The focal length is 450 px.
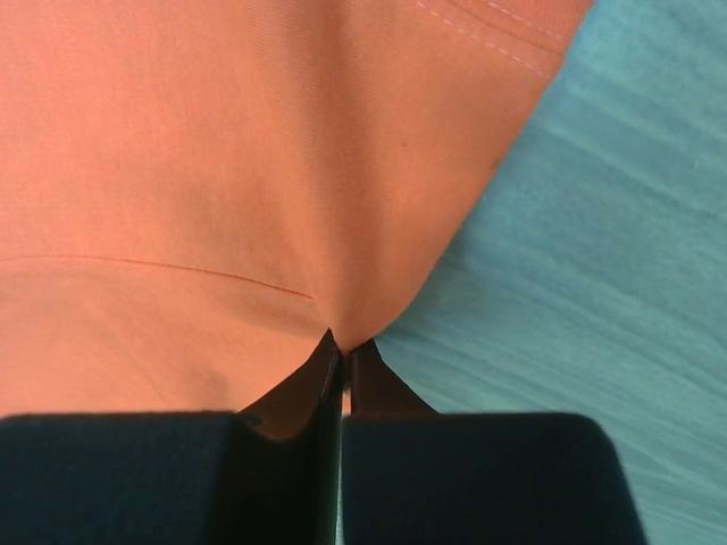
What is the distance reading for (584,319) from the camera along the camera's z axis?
0.140 meters

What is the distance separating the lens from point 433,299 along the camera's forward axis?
0.142 metres

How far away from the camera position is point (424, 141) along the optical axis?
0.117 m

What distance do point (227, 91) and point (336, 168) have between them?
0.034 m

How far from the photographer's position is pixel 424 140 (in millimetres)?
117

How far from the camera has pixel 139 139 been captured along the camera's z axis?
124mm

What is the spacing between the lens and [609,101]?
0.348ft

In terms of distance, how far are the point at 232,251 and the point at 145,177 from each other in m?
0.033

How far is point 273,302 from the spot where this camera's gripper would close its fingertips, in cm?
2.7

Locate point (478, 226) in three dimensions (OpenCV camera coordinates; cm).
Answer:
(3.2, -1.4, 12.7)

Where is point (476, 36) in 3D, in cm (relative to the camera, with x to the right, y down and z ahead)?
(2.6, -5.5, 10.3)

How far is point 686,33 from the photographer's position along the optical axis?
97mm

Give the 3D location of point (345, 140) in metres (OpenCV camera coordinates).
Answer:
(-0.005, -0.036, 0.118)

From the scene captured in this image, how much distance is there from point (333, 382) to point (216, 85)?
81 millimetres

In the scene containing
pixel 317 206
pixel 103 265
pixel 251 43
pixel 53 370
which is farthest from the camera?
pixel 53 370

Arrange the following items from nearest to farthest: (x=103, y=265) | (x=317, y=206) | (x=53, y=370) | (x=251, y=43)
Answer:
1. (x=251, y=43)
2. (x=317, y=206)
3. (x=103, y=265)
4. (x=53, y=370)

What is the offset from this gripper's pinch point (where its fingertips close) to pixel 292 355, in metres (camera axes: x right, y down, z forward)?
(-0.021, 0.010, 0.015)

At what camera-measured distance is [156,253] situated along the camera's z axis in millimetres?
144

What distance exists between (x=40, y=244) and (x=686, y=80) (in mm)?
191

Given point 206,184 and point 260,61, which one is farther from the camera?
point 206,184

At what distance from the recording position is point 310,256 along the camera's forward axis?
138 millimetres

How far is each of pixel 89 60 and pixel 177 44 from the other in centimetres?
2.5

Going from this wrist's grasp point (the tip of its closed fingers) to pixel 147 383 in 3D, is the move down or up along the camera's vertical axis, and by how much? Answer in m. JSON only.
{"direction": "down", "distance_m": 0.024}

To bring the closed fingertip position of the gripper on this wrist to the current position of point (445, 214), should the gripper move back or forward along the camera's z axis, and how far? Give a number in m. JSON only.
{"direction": "back", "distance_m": 0.022}

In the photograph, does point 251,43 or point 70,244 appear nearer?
point 251,43

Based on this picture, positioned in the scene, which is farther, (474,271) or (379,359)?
(474,271)

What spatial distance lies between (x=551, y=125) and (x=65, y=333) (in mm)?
181
